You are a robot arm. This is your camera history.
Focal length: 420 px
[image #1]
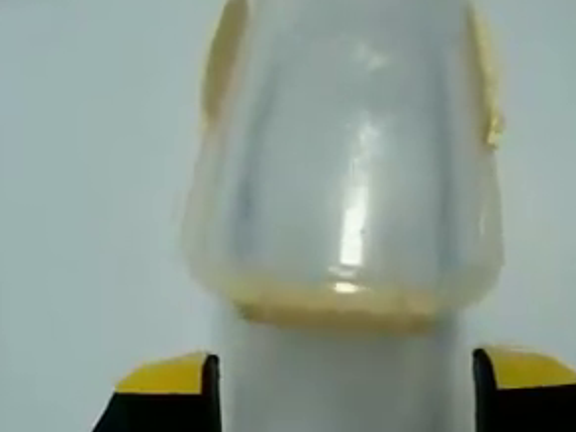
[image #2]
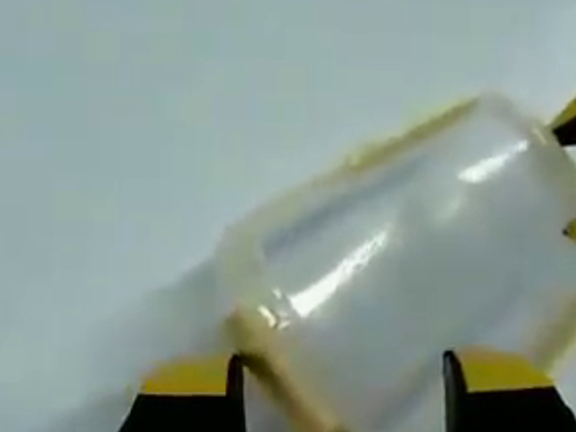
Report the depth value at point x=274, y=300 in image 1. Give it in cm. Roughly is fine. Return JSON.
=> {"estimate_cm": 20}
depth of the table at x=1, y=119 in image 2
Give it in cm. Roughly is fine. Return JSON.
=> {"estimate_cm": 18}
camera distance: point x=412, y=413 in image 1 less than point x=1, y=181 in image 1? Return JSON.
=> {"estimate": true}
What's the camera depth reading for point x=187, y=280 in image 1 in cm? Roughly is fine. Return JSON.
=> {"estimate_cm": 21}
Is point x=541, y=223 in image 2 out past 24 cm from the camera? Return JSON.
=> {"estimate": false}
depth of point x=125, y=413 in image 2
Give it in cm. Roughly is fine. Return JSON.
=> {"estimate_cm": 16}
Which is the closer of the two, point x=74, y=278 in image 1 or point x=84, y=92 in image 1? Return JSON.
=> {"estimate": "point x=74, y=278 in image 1"}
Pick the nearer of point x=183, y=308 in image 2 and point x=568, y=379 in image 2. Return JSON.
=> {"estimate": "point x=183, y=308 in image 2"}
